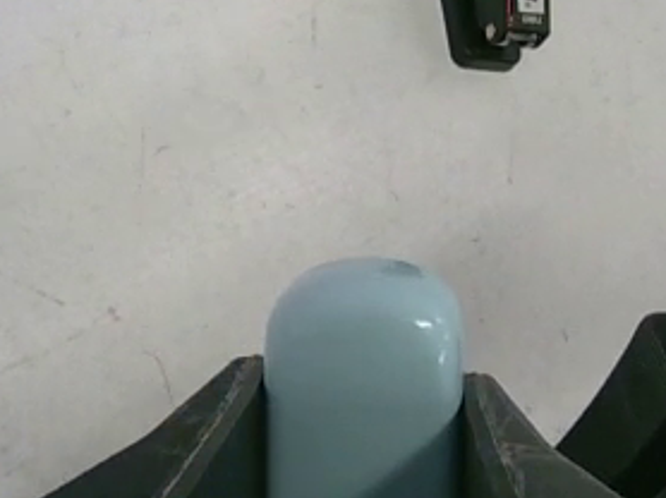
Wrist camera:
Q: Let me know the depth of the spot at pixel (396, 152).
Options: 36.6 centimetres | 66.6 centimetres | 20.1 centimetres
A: 36.6 centimetres
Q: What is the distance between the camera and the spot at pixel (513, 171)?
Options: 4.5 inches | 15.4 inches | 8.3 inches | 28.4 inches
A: 15.4 inches
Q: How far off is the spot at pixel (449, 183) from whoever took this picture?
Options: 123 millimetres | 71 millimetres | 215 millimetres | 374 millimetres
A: 374 millimetres
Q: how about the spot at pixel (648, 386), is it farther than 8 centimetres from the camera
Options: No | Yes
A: Yes
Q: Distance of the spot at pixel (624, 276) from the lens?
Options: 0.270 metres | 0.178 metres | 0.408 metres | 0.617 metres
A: 0.408 metres
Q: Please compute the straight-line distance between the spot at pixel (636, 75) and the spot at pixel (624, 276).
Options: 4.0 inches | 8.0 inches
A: 4.0 inches
